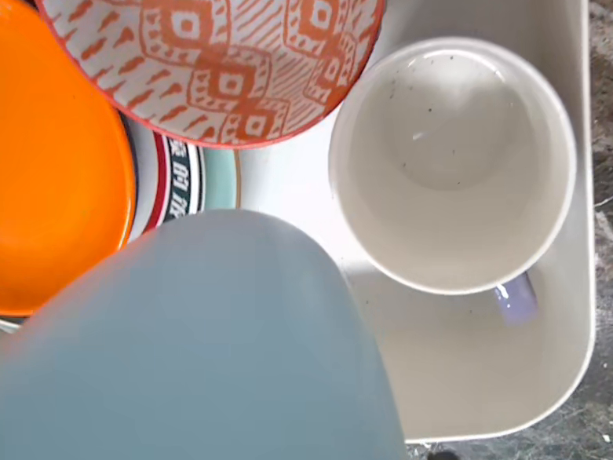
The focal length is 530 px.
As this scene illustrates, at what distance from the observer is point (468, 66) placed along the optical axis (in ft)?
0.776

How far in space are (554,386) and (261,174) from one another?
0.573ft

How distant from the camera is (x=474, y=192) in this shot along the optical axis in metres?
0.251

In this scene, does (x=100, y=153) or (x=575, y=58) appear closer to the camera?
(x=575, y=58)

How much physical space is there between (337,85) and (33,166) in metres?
0.165

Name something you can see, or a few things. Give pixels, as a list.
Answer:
- mug [158,433]

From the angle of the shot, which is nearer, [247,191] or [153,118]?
[153,118]

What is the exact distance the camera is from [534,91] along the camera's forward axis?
174 millimetres

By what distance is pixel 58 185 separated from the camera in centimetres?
27.9

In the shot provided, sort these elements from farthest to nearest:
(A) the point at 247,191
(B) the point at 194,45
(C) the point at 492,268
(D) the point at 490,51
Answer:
(A) the point at 247,191
(B) the point at 194,45
(C) the point at 492,268
(D) the point at 490,51

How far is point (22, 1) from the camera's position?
0.775 feet

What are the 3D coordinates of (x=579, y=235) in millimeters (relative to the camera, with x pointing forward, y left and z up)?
(189, -105, -2)

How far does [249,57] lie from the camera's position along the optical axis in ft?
0.743

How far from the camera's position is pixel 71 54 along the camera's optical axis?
0.197 meters

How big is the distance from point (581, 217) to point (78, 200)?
0.756ft

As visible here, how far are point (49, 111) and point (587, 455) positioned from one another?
13.47 inches

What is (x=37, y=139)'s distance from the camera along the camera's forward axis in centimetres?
26.9

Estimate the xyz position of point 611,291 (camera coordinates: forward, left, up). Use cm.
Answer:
(26.8, -16.7, -3.2)
